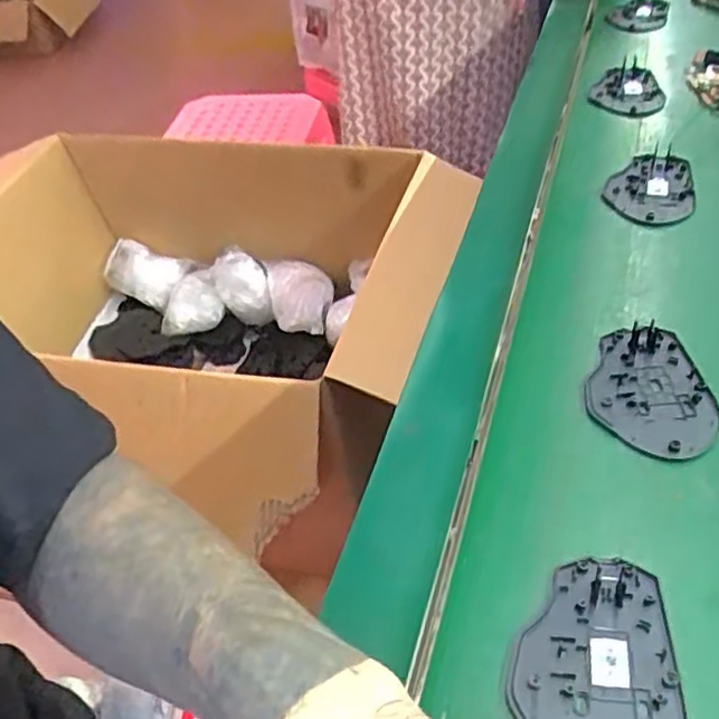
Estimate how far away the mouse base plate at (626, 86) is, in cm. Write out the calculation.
Edges: (587, 96), (665, 96)
Actual span ≈ 8.4 cm
Apparent span = 665 − 587 = 78 px
Focal length ≈ 710 px
Distance = focal length × actual span ÷ apparent span = 710 × 8.4 ÷ 78 = 76.5 cm
